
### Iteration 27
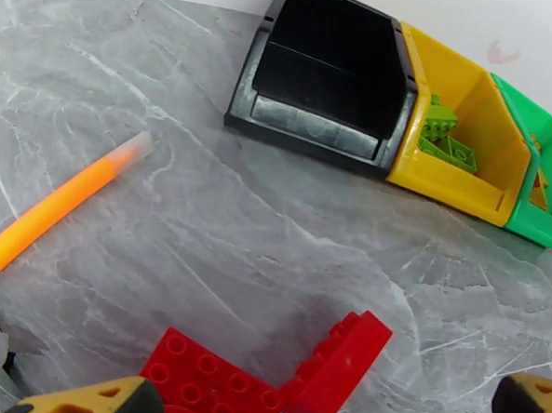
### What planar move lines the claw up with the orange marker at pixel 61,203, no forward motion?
5.8 in left, 0.3 in up.

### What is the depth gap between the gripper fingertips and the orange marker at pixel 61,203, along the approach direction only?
Around 3.9 in.


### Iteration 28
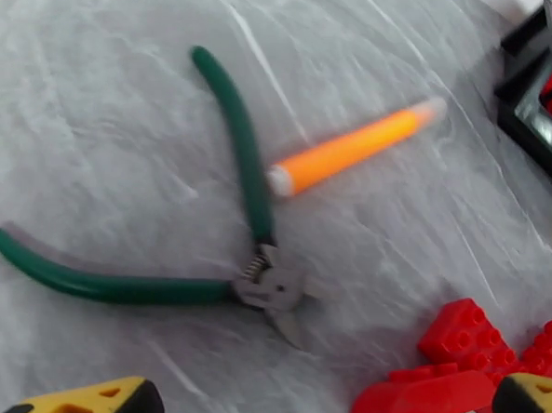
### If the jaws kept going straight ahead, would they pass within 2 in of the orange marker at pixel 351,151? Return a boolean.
True


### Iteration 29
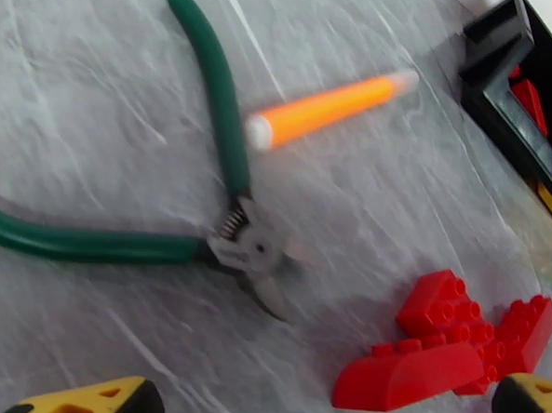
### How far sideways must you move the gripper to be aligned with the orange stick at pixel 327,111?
0.1 in left.

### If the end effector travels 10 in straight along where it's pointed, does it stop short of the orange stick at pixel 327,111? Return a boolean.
False

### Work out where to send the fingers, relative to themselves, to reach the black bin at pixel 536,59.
9.0 in right, 2.6 in up, 13.4 in forward.

